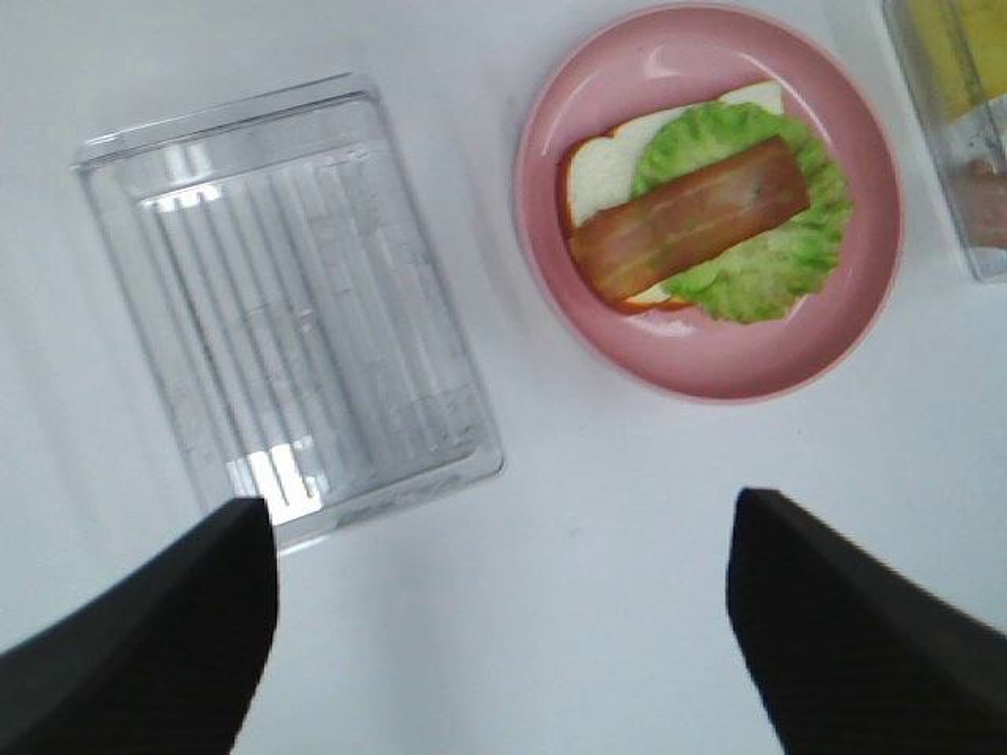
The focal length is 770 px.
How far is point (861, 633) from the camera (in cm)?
8.4
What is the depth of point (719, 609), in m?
0.416
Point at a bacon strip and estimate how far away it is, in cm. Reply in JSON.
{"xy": [638, 243], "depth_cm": 38.4}
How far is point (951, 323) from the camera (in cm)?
45.1
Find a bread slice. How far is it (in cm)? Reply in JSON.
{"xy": [600, 165], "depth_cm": 39.5}
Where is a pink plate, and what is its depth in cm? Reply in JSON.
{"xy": [669, 55], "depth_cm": 41.9}
